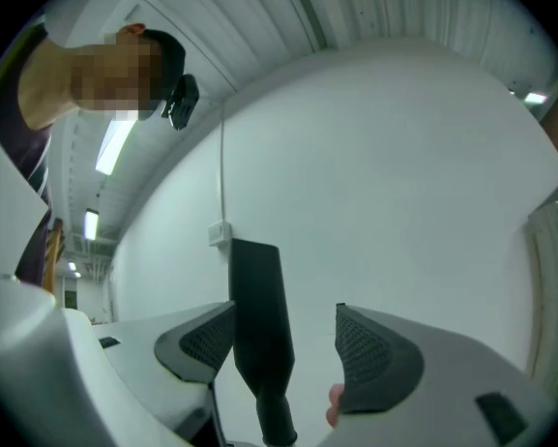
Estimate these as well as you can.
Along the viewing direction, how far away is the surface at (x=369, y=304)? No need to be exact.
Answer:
Around 31 cm.
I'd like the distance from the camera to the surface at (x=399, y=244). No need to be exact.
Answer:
Around 31 cm.
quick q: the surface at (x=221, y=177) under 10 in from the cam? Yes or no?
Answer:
No.
